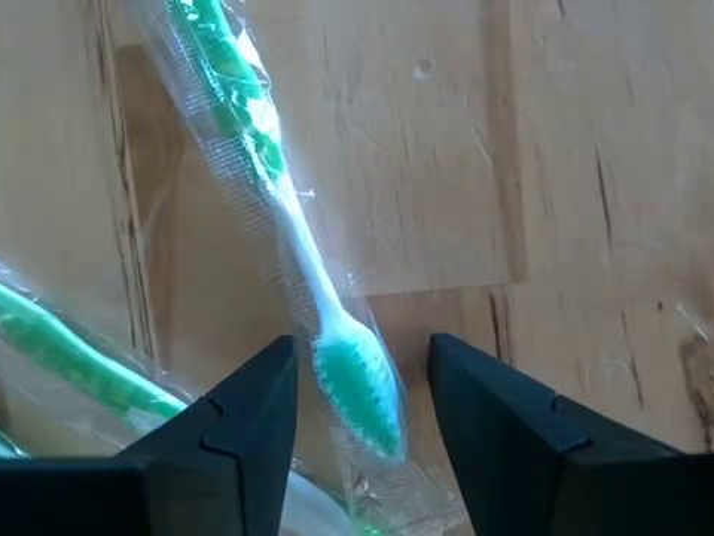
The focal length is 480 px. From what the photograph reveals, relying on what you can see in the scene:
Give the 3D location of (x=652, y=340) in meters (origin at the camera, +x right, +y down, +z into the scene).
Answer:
(0.061, 0.015, 0.104)

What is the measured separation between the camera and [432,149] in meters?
0.101

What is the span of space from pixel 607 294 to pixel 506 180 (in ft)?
0.103

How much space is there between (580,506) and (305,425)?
0.064 m

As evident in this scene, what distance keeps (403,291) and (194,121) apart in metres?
0.058

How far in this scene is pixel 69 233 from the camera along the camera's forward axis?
106mm

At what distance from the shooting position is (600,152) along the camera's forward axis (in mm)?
100

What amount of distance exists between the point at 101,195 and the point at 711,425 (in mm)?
141

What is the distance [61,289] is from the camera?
0.108 meters

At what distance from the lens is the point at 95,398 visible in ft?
0.346

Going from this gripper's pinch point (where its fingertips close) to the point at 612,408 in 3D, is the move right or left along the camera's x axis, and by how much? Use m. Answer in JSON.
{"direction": "right", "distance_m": 0.050}

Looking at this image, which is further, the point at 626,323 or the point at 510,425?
the point at 626,323

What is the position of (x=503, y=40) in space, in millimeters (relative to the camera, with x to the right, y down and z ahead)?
(29, -45, 98)

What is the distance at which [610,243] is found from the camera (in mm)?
102

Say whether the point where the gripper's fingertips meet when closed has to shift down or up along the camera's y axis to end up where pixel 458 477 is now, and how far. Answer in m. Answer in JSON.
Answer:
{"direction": "down", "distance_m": 0.021}

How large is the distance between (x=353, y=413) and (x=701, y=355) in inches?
2.87

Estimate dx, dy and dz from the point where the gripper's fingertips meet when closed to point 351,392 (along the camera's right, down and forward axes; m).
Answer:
(-0.005, 0.007, -0.012)

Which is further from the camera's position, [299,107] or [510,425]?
[299,107]

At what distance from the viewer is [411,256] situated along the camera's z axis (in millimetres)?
104

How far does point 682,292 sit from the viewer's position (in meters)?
0.102

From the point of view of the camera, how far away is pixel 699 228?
0.330 feet

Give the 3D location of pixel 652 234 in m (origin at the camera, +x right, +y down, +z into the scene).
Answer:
(0.060, -0.007, 0.101)

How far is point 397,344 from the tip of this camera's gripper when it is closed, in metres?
0.006

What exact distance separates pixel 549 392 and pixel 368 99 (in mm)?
65
